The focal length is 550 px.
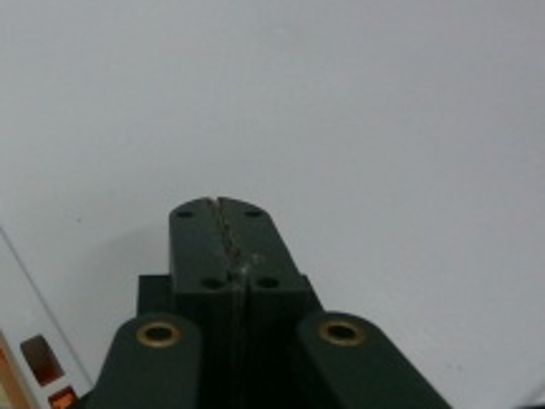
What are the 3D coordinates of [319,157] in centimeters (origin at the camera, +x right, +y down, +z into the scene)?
(1.1, -1.2, 14.5)

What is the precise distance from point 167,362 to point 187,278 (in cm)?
1.6

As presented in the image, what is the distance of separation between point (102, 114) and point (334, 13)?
97 millimetres

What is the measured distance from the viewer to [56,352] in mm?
93

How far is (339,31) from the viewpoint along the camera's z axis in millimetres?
191

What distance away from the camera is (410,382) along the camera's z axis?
0.06 metres

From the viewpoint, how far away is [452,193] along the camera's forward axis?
5.63 inches

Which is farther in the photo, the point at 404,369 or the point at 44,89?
the point at 44,89

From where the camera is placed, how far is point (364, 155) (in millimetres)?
148

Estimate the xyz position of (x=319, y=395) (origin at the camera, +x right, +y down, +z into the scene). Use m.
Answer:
(0.005, 0.022, 0.064)

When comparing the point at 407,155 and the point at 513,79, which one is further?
the point at 513,79

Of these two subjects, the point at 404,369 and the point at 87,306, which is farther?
the point at 87,306

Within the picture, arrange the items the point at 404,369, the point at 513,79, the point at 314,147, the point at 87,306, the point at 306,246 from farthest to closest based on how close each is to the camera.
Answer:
the point at 513,79
the point at 314,147
the point at 306,246
the point at 87,306
the point at 404,369

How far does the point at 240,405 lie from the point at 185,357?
0.058ft

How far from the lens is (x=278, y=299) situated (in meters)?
0.08

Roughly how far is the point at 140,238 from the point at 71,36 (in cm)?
8.9

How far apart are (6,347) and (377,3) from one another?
17.3cm

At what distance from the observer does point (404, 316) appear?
114 mm

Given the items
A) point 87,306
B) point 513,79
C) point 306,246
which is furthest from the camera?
point 513,79

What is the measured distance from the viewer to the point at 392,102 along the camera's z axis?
0.548ft

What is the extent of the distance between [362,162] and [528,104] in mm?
61

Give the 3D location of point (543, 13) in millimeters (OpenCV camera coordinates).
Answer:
(95, -68, 215)

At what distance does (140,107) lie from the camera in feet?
0.49
